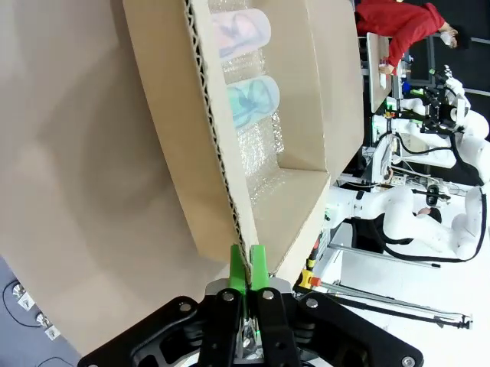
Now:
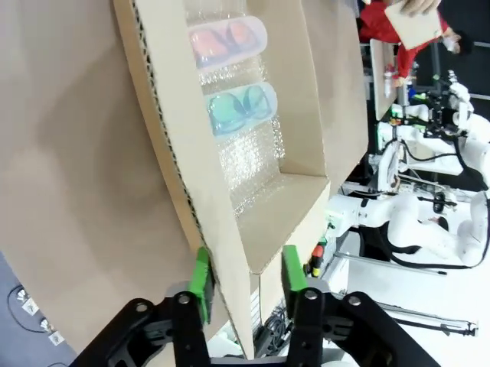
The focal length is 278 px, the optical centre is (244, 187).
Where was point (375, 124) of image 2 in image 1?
[370, 116]
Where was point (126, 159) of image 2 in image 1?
[130, 155]
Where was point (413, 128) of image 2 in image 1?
[409, 122]
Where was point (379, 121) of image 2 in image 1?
[374, 113]
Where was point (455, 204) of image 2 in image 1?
[449, 197]
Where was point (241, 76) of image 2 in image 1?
[243, 69]
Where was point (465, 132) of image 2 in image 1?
[462, 128]
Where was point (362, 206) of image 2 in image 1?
[357, 198]
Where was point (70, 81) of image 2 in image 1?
[72, 74]
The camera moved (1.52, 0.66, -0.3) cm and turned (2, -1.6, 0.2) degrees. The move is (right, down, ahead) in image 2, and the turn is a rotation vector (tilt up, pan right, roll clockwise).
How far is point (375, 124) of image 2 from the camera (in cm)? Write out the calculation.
Same point in image 1: (370, 116)
Lens distortion: too large to triangulate
Depth by eye ≈ 189.1 cm
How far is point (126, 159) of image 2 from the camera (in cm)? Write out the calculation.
Same point in image 1: (130, 155)
Lens distortion: too large to triangulate
Depth by eye ≈ 27.8 cm
